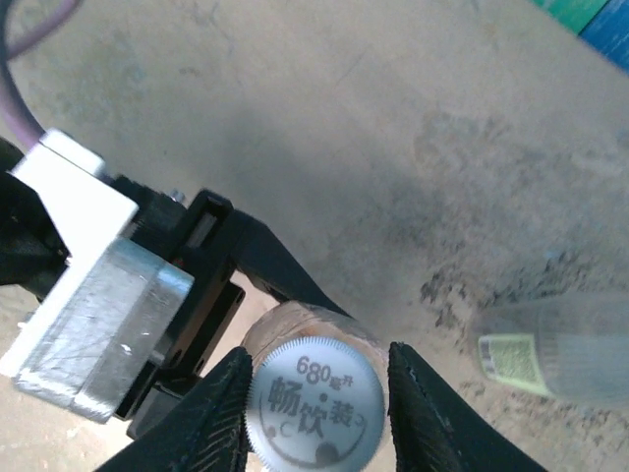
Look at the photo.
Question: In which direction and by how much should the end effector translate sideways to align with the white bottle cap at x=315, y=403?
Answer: I'd say 0.1 centimeters to the left.

